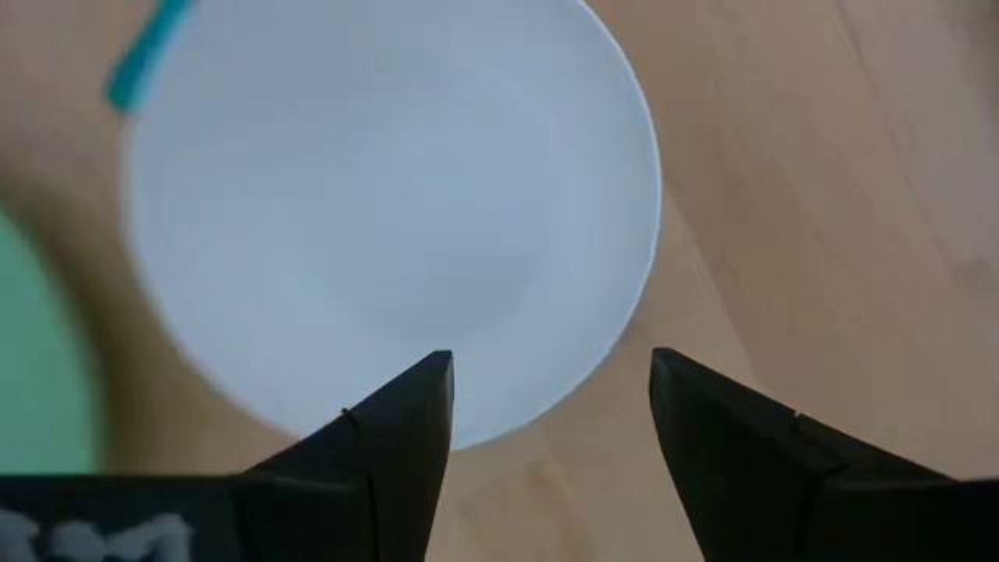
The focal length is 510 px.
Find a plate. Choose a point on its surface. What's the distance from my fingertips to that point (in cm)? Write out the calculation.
Where the fingertips would meet: at (551, 370), depth ≈ 10.9 cm
Plate: at (394, 158), depth ≈ 19.7 cm
Forward = object depth - fingertip depth = 19.7 - 10.9 = 8.8 cm
Right of the fingertips ≈ -5.3 cm
Down from the fingertips ≈ -6.7 cm
Straight-line distance = √(forward² + right² + down²) = √(8.8² + (-5.3)² + (-6.7)²) = 12.3 cm
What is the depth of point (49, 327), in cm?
17.0
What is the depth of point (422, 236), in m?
0.201
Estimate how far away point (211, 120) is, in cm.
15.7
